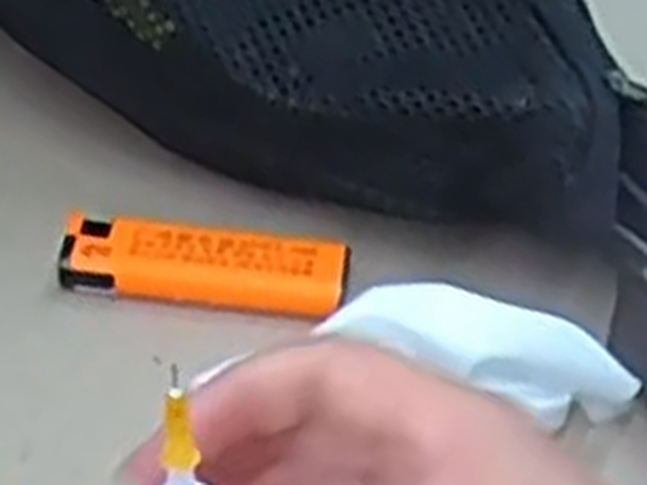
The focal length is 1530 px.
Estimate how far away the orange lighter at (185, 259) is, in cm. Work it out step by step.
Endpoints: (58, 252), (347, 285)
True size ≈ 8.3 cm
Size in pixels = √((347 − 58)² + (285 − 252)²) = 291 px
Distance = focal length × true size ÷ size in pixels = 1530 × 8.3 ÷ 291 = 43.6 cm
